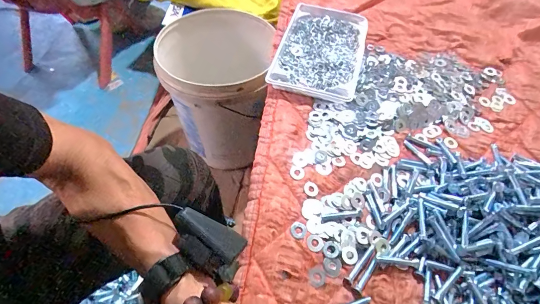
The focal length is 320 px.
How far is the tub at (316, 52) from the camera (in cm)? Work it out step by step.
Edge pixels: (328, 8), (307, 95)
Actual size ≈ 17.0 cm
Size in the image = √((328 - 307)² + (95 - 8)²) = 89 px
Distance = focal length × actual size / size in the image = 320 × 17.0 / 89 = 61.1 cm
